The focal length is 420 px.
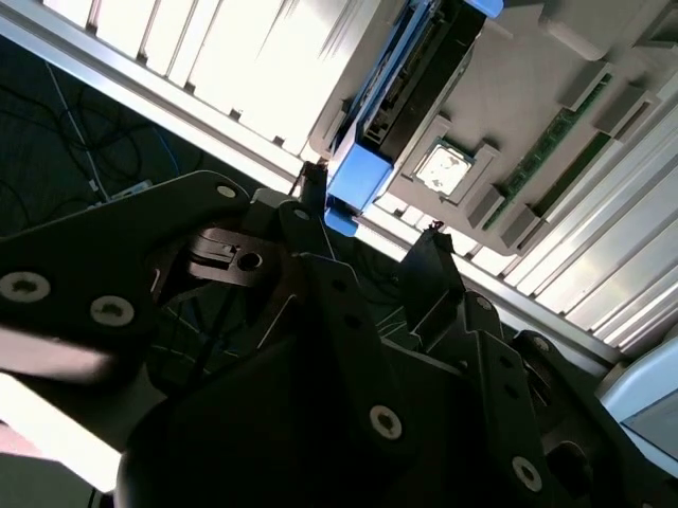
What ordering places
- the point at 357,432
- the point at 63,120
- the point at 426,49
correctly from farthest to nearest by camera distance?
1. the point at 63,120
2. the point at 426,49
3. the point at 357,432

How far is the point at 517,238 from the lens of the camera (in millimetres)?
342

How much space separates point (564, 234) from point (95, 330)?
1.280ft

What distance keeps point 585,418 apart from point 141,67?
13.95 inches

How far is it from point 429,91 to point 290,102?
0.586ft

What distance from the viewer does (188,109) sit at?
33.5cm

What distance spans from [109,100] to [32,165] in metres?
0.342

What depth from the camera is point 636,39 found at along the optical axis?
0.951 ft

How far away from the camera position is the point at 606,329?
16.38 inches

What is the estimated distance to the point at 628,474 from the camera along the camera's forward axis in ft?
0.278

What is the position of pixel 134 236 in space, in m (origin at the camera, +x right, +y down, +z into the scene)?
(-0.039, -0.003, 0.080)

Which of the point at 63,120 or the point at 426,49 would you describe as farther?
the point at 63,120

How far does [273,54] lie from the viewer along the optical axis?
0.312 metres

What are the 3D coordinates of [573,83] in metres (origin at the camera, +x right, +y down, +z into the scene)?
(0.172, -0.123, 0.302)

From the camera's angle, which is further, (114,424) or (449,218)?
(449,218)

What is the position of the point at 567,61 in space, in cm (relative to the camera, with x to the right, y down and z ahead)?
(16.5, -13.7, 29.8)

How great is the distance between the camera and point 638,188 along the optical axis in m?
0.346

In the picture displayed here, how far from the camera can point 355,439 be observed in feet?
0.198

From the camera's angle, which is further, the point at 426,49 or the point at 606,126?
the point at 606,126

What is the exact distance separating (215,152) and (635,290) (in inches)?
15.94

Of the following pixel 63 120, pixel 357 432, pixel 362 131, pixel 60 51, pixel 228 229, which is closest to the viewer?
pixel 357 432

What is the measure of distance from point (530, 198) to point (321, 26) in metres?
0.214

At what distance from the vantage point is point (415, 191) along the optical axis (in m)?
0.348
